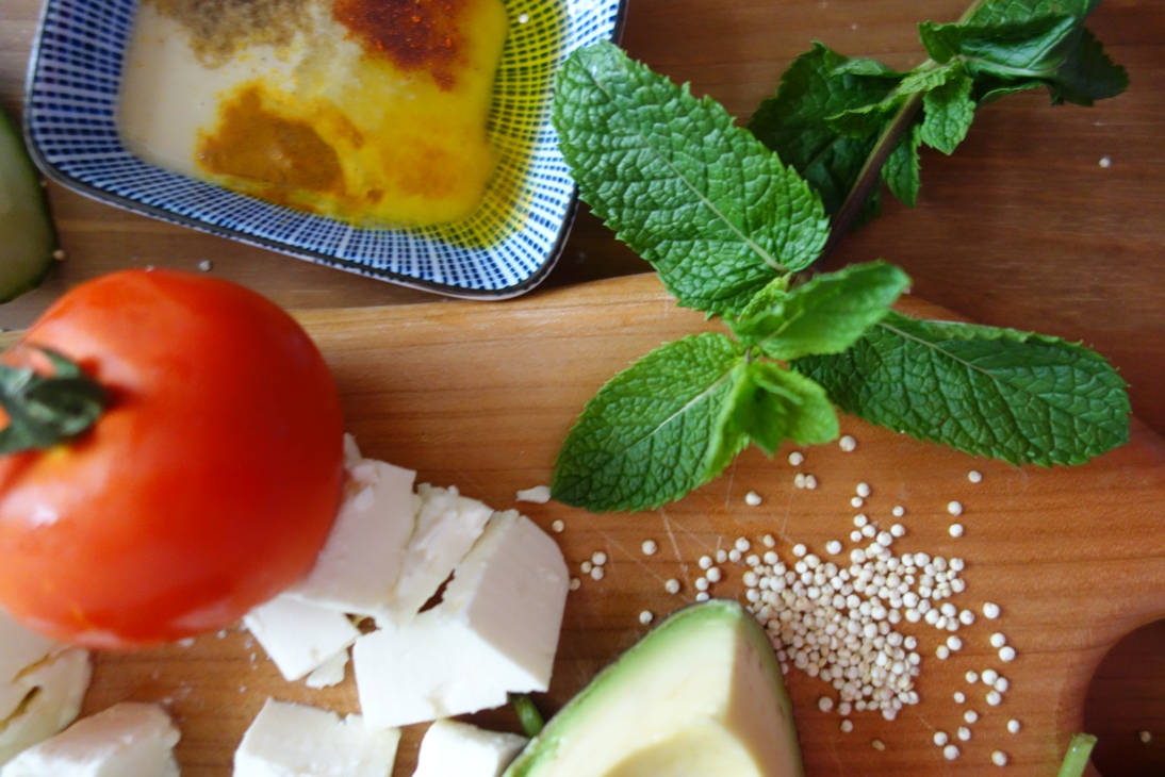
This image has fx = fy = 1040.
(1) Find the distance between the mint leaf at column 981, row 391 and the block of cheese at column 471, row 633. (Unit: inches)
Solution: 3.4
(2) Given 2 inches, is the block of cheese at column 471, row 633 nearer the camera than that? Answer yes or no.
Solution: No
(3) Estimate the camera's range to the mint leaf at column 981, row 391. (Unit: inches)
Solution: 6.2
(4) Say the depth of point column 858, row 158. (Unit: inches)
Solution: 6.8
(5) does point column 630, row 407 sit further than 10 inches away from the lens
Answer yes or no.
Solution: No
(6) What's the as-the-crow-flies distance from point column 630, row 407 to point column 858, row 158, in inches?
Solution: 2.2
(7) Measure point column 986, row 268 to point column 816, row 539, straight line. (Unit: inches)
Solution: 2.2
